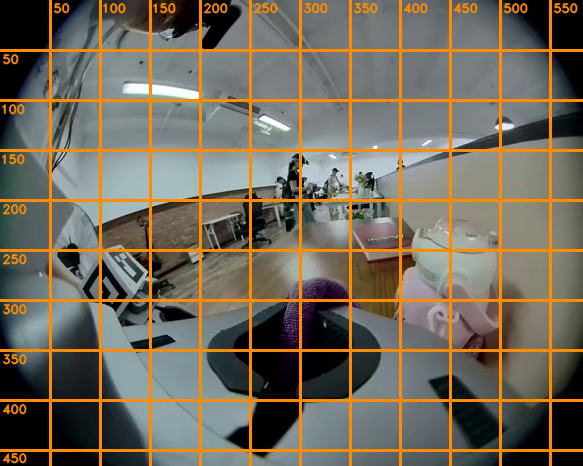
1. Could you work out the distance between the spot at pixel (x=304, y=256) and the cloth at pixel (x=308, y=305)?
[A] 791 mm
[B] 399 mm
[B]
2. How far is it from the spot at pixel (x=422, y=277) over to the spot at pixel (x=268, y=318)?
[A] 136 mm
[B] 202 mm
[A]
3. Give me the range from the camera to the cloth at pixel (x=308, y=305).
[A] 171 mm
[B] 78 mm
[B]
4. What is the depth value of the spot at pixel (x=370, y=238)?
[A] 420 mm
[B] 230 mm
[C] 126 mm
[A]
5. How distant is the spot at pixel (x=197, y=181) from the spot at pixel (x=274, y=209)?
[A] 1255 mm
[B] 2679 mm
[B]
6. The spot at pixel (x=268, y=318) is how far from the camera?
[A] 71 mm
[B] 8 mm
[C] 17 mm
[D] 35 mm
[A]
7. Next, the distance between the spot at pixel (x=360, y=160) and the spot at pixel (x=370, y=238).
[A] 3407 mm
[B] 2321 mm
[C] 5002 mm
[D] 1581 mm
[C]
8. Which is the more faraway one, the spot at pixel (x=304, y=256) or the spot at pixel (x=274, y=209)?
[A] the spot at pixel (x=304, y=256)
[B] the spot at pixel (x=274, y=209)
[B]
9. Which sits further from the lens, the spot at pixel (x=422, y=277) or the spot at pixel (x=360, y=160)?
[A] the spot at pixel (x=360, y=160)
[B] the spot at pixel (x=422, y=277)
[A]
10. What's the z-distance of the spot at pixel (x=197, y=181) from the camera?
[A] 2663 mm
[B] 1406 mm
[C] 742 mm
[A]
